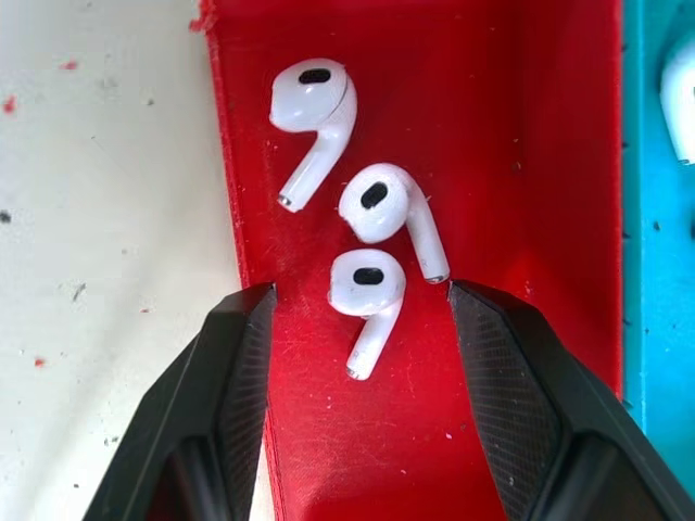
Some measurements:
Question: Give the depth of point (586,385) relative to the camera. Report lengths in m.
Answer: roughly 0.062 m

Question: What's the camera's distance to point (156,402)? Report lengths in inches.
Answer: roughly 2.6 in

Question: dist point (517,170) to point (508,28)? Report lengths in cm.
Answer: roughly 3.4 cm

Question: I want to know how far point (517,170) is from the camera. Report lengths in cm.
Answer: roughly 10.8 cm

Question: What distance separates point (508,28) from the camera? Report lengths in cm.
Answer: roughly 10.1 cm

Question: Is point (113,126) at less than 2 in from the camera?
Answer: no

